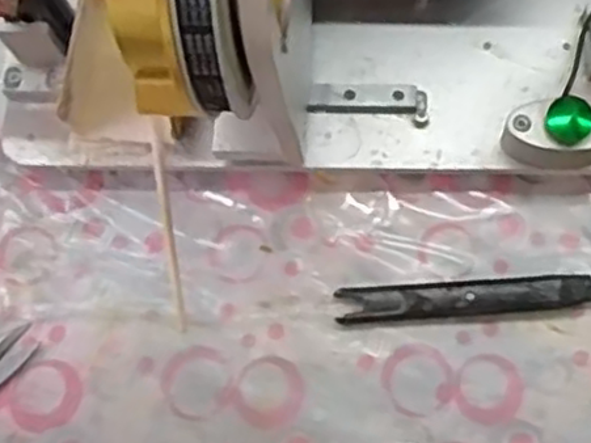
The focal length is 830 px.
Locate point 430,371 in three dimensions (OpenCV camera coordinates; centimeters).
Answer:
(6.7, 7.4, 40.7)

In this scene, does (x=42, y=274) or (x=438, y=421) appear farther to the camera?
(x=42, y=274)

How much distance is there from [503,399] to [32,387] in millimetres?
229

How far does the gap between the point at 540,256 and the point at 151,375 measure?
205 mm

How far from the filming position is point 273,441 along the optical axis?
0.405 m

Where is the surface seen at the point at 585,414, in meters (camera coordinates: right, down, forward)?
(0.141, 0.095, 0.393)

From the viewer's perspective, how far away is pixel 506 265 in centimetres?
42.2

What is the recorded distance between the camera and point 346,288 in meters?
0.421

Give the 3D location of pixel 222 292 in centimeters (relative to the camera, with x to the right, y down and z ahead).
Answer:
(-3.6, 3.6, 42.8)

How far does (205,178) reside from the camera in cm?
45.3

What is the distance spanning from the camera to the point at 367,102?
42.3 centimetres

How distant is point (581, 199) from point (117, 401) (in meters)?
0.257

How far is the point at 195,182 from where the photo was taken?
45.3 centimetres

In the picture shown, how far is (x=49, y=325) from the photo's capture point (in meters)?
0.432

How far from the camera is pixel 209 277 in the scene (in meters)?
0.431

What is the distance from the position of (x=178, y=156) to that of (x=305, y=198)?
2.66 inches

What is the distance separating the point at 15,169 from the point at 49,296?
74mm

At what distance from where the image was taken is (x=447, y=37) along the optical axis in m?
0.441

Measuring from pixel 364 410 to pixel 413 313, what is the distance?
2.12 inches
